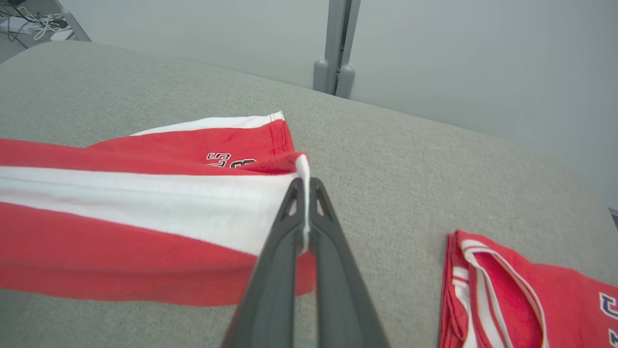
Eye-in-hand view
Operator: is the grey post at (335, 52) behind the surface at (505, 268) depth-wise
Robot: Yes
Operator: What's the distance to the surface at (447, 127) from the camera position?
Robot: ~0.348 metres
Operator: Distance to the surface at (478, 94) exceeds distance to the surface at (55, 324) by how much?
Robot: ~0.332 metres
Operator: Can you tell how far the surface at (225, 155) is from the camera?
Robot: ~0.281 metres
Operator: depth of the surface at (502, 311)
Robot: ~0.185 metres
